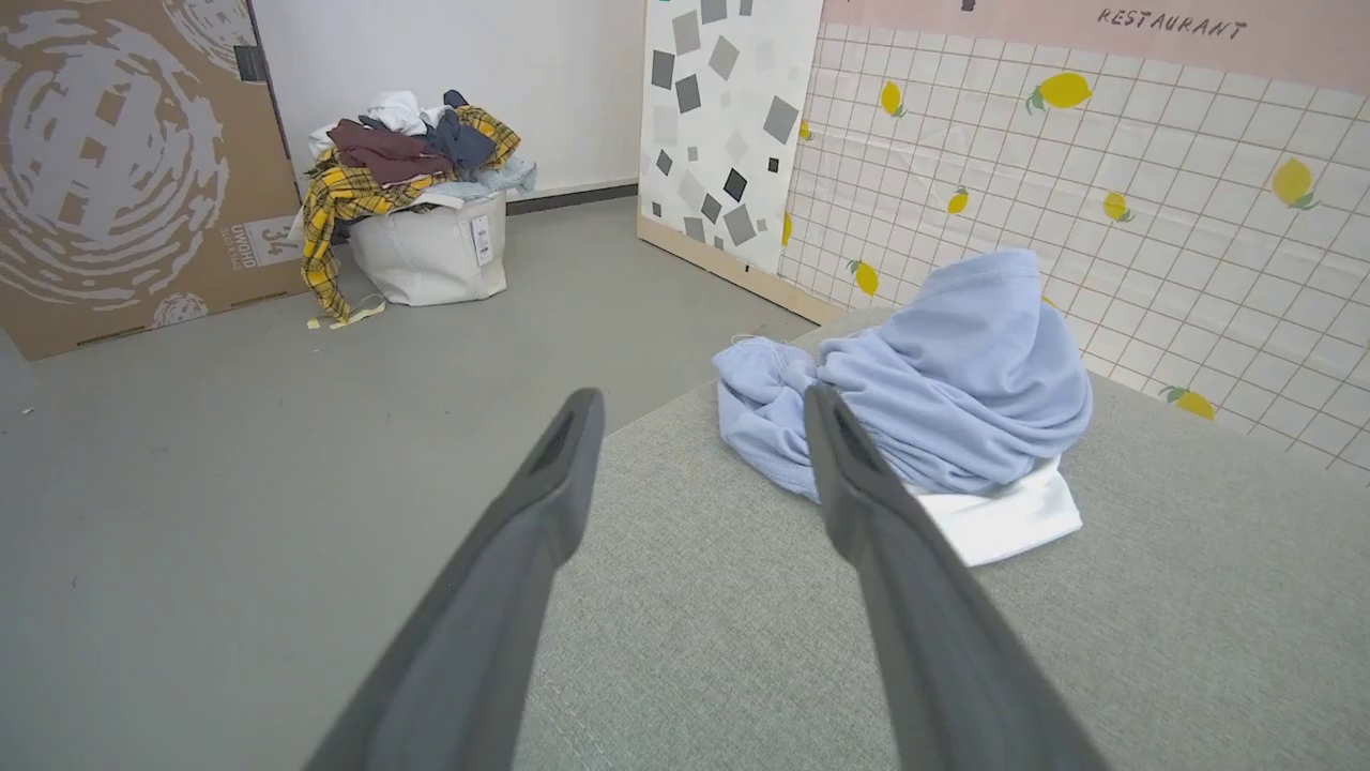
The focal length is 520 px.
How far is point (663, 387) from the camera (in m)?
1.080
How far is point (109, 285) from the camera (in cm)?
102.2
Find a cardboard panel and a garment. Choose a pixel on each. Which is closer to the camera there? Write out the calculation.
Cardboard panel: at (130, 162), depth ≈ 95.2 cm
Garment: at (941, 375), depth ≈ 31.9 cm
Compare the depths: 31.9 < 95.2
Closer to the camera: garment
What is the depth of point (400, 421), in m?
0.953
